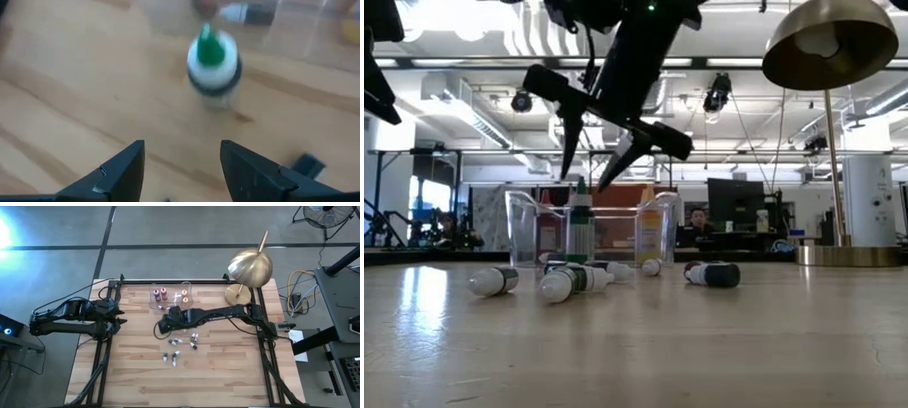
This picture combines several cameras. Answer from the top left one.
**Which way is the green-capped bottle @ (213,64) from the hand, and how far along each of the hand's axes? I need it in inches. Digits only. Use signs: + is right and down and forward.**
[0.6, -1.6, 0.8]

